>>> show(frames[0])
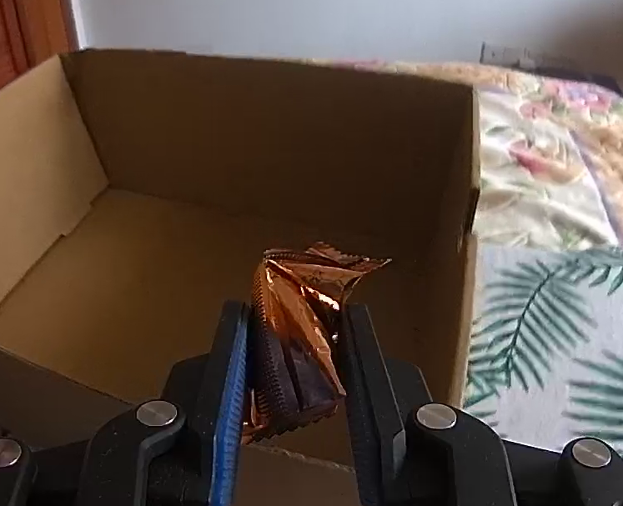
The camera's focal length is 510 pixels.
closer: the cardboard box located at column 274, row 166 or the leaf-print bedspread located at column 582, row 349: leaf-print bedspread
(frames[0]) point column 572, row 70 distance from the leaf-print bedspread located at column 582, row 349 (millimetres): 1912
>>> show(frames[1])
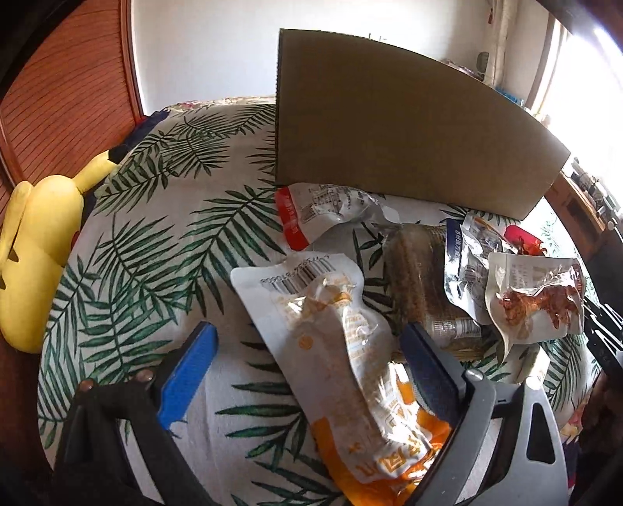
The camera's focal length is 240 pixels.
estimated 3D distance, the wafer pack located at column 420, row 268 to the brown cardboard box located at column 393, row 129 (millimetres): 95
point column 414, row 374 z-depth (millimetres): 89
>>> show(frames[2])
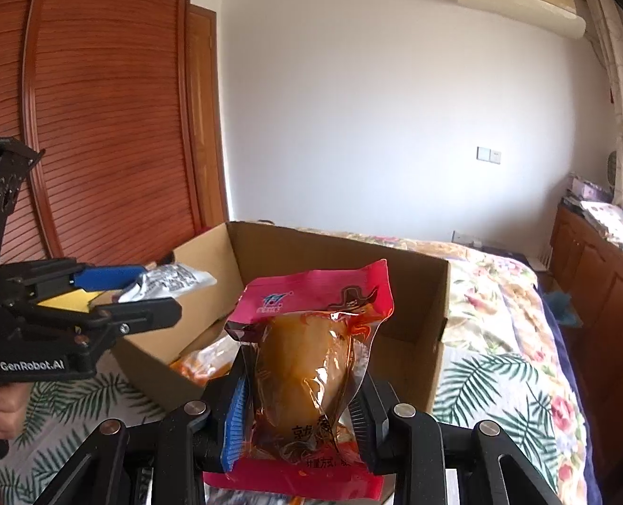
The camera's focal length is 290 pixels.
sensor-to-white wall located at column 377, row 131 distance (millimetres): 1769
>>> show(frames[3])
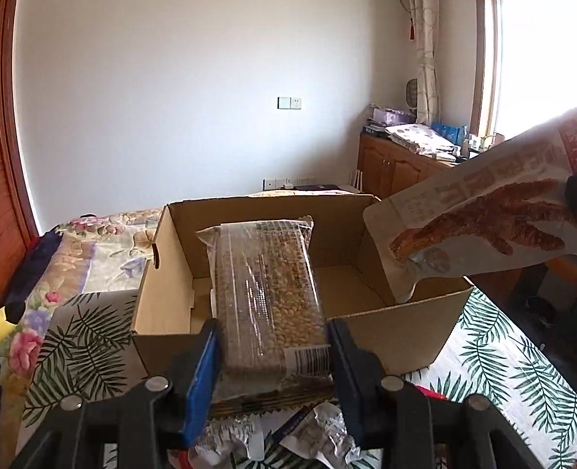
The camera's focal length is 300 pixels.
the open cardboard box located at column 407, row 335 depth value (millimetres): 251
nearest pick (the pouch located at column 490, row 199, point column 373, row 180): pouch located at column 490, row 199
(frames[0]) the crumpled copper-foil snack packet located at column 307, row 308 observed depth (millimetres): 115
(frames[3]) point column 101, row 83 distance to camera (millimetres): 1453
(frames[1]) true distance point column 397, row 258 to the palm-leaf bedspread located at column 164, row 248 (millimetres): 151
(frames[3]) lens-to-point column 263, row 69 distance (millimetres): 1777
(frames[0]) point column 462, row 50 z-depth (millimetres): 1844
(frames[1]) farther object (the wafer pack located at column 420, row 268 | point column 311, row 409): wafer pack located at column 420, row 268
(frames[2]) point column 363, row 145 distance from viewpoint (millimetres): 1841
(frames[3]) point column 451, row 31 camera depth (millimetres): 1487
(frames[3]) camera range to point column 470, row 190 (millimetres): 141
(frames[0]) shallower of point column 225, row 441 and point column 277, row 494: point column 225, row 441
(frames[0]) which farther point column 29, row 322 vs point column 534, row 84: point column 534, row 84
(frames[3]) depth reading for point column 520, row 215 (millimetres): 117
